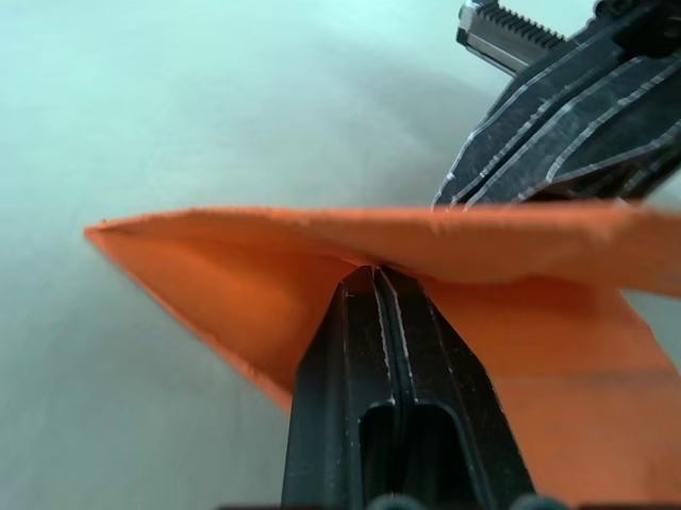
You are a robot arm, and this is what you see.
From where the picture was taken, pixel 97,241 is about 10.3 cm away.
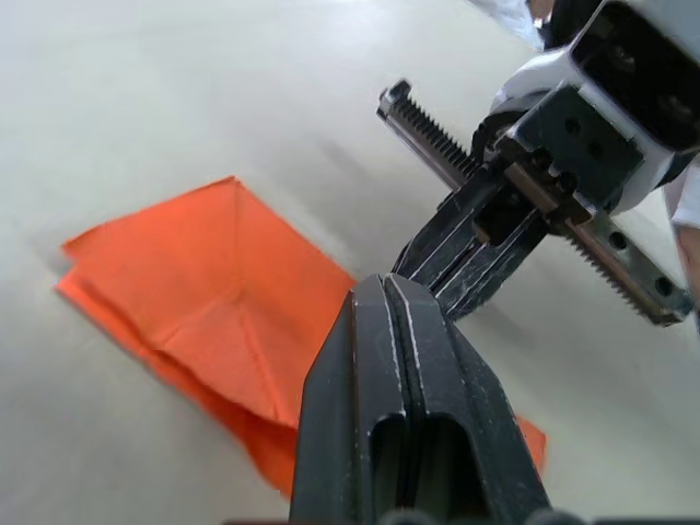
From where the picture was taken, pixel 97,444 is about 10.5 cm away.
